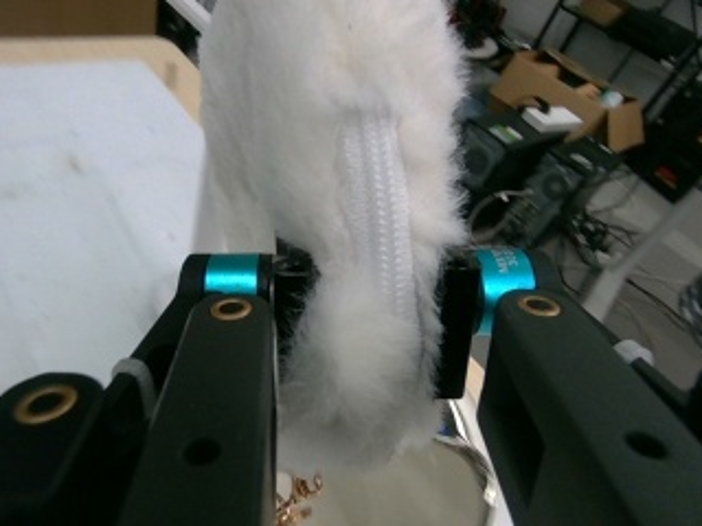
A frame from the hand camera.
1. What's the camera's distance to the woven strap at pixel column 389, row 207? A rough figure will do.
9cm
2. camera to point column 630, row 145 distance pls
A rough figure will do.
241cm
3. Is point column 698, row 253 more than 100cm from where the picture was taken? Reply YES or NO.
YES
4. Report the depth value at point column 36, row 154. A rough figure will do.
37cm
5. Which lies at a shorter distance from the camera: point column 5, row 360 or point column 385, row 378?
point column 385, row 378
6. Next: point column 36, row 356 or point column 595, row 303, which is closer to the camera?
point column 36, row 356
